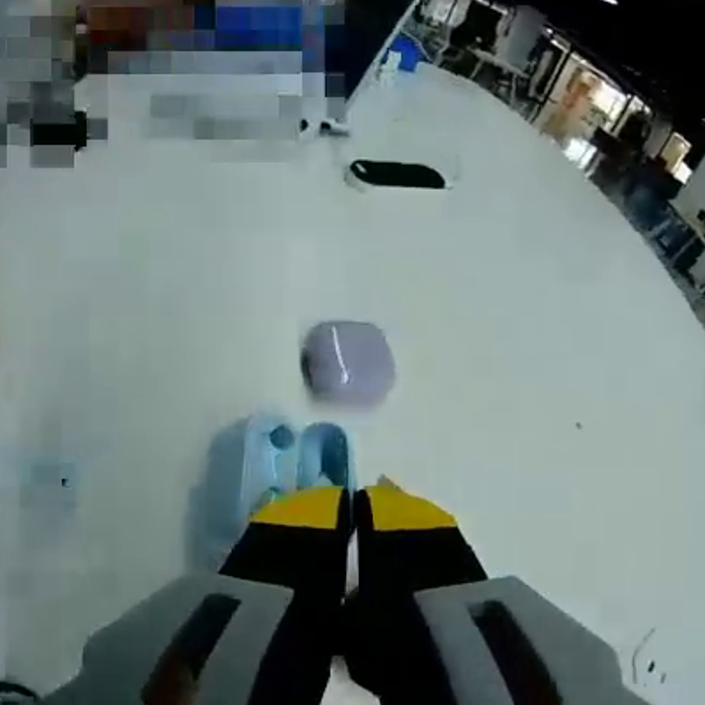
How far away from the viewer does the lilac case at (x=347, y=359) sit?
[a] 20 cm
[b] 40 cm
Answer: [a] 20 cm
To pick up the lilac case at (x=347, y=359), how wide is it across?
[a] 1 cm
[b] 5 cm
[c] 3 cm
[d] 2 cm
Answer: [b] 5 cm
